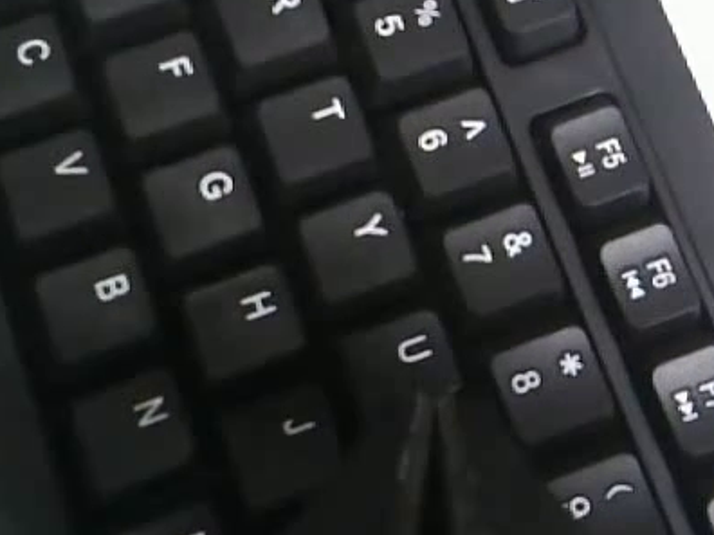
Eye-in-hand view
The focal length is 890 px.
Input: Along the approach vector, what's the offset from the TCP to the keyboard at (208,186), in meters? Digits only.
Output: 0.025
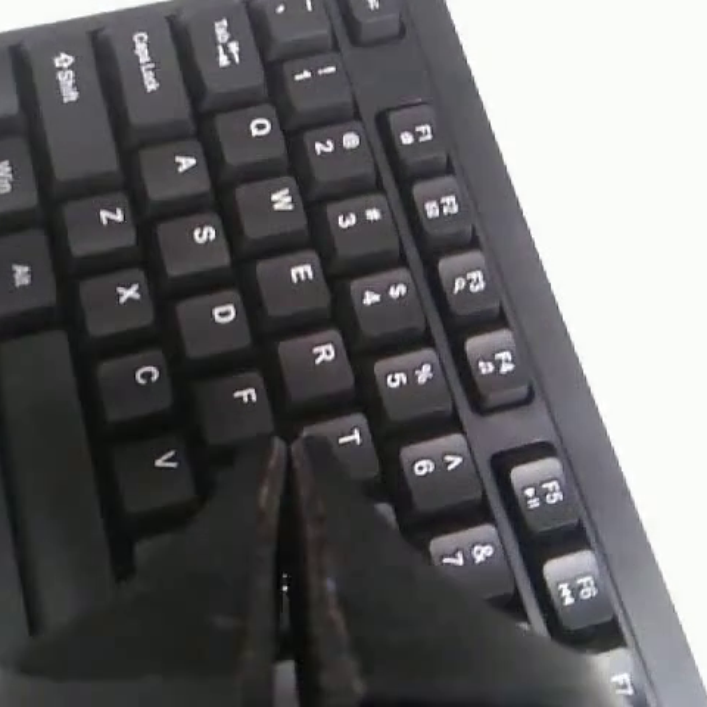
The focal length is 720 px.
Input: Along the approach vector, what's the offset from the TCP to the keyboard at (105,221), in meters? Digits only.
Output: 0.059
